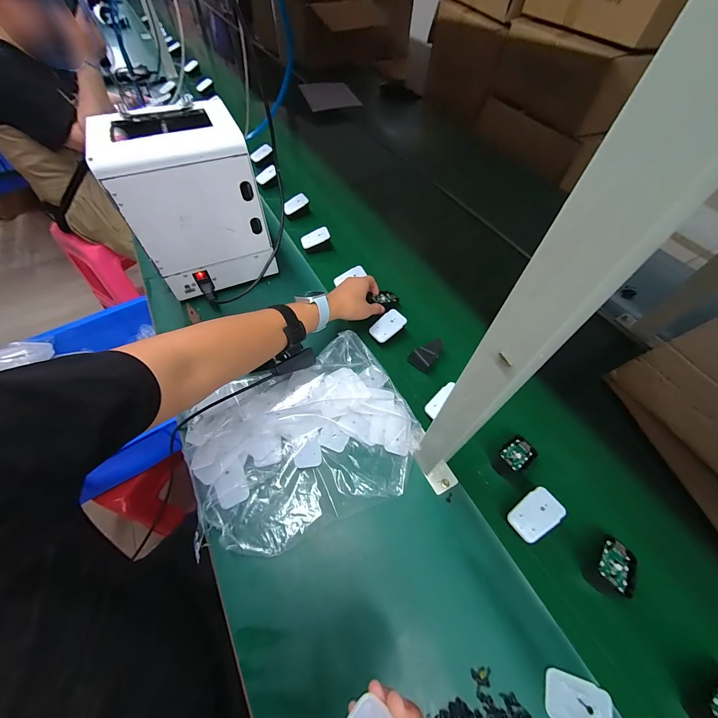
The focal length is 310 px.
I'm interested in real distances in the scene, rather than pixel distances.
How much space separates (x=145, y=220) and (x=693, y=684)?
0.937 meters

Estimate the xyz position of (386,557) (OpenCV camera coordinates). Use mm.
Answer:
(37, 268, 416)

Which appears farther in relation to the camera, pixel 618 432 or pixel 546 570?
pixel 618 432

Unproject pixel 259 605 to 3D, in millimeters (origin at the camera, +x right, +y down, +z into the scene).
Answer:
(-123, 304, 380)

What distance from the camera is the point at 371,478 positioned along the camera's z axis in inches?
18.09

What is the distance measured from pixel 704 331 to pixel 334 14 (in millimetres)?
1768

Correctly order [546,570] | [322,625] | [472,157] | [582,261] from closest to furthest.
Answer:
[582,261], [322,625], [546,570], [472,157]

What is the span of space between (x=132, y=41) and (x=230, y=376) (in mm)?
2524

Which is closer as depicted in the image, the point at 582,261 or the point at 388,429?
the point at 582,261

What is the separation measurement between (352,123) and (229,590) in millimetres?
1868

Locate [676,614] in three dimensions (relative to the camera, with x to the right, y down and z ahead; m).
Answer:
(0.393, 0.317, 0.383)

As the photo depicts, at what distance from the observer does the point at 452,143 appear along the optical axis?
1.433 m

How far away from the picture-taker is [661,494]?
1.581ft

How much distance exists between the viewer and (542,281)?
0.178m

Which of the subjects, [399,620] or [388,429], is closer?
[399,620]

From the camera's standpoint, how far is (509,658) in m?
0.356

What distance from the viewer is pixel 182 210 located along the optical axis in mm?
502

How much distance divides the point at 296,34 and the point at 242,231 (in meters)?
1.510

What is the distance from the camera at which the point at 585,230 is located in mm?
146

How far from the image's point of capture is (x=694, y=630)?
0.371 m

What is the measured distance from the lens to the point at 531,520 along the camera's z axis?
0.419 metres

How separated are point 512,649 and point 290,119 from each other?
214.6 centimetres

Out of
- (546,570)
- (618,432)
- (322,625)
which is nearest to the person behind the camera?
(322,625)
